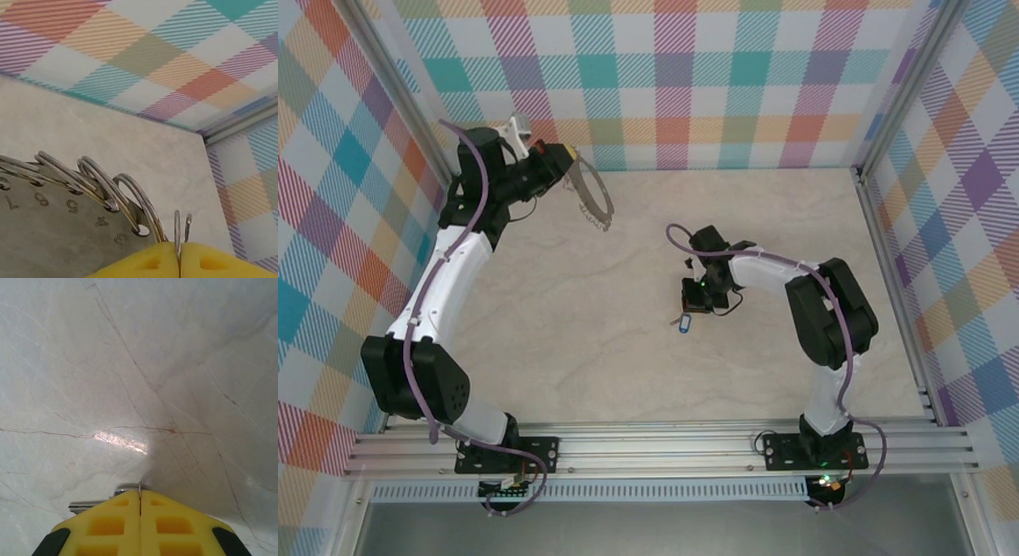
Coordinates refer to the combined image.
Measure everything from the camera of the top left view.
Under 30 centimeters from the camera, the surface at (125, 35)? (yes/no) no
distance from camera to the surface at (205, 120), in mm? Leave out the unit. 907
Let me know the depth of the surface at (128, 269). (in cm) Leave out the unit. 8.0
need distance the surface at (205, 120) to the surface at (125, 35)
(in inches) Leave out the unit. 15.7
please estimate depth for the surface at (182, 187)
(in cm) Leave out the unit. 78.1
